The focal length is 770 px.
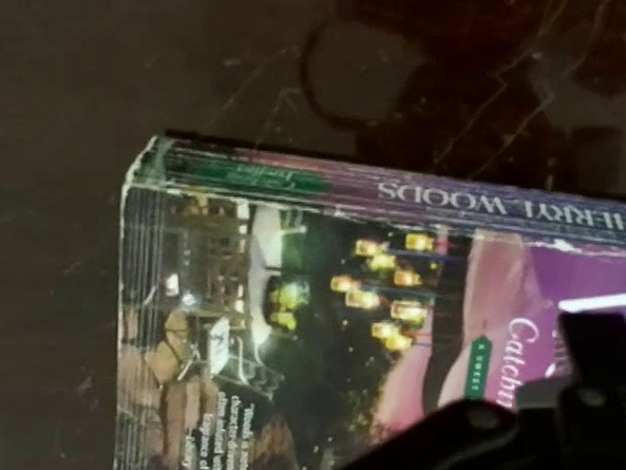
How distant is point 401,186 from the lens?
20.5 centimetres

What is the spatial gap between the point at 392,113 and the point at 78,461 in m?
0.15

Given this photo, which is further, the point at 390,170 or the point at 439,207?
the point at 390,170

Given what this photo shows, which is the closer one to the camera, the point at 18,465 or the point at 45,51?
the point at 45,51

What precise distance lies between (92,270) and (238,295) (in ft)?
0.20

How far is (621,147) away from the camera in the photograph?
0.20m

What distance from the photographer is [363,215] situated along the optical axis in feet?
0.62

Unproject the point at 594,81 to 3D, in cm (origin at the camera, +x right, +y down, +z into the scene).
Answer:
(7.6, -4.2, 20.1)

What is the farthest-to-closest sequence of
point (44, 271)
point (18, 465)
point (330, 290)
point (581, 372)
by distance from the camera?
point (18, 465)
point (44, 271)
point (330, 290)
point (581, 372)

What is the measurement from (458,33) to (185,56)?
0.237 ft

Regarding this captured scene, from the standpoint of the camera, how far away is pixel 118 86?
0.725ft

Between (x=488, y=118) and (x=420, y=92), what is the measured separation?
0.02 meters

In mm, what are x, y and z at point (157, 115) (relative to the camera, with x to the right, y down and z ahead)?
(-40, -32, 222)

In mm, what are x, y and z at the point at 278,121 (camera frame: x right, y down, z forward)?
(-9, -31, 217)

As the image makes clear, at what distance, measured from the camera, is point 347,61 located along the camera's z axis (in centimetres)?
21.0

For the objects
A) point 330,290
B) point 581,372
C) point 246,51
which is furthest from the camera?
point 246,51

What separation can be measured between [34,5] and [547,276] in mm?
148

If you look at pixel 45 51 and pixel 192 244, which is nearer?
pixel 192 244

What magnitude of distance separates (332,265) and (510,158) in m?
0.06

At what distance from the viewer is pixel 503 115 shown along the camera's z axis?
0.680 ft

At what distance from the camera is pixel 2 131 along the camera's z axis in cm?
22.9

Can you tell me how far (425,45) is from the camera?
0.20m

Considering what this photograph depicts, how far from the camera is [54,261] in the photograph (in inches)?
9.38
